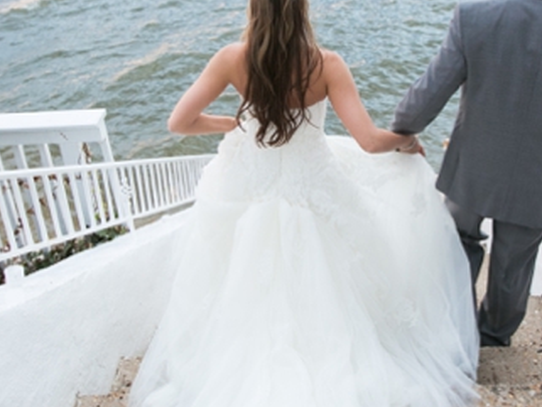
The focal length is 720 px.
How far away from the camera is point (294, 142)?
344 centimetres

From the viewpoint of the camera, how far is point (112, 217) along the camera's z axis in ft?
19.8

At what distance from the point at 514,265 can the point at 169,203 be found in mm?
4007

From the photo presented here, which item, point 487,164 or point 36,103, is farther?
point 36,103

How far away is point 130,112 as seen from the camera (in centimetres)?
1195

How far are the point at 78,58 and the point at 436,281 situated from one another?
36.3 feet

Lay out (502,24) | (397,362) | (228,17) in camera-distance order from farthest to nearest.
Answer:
1. (228,17)
2. (397,362)
3. (502,24)

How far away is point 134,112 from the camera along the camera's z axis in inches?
470

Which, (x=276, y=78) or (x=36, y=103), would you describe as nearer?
(x=276, y=78)

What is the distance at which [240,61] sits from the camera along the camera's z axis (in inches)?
119

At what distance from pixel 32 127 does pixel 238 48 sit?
9.24 feet

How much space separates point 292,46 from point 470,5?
0.78 meters

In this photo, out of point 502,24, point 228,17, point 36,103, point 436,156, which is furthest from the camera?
point 228,17

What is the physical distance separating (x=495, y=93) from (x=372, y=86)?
8.92 m

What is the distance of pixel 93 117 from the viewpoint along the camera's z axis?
17.9ft

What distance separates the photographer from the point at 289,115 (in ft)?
10.5

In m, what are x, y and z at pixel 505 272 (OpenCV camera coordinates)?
(1.20, 0.34, 3.65)

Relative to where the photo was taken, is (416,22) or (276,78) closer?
(276,78)

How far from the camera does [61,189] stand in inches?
185

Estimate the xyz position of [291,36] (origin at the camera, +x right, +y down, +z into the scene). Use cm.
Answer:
(9, -70, 292)

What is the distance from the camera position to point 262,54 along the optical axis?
9.70 ft

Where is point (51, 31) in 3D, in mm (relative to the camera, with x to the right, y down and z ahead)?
(-4361, -3488, 14375)

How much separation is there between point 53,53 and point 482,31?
11949 millimetres
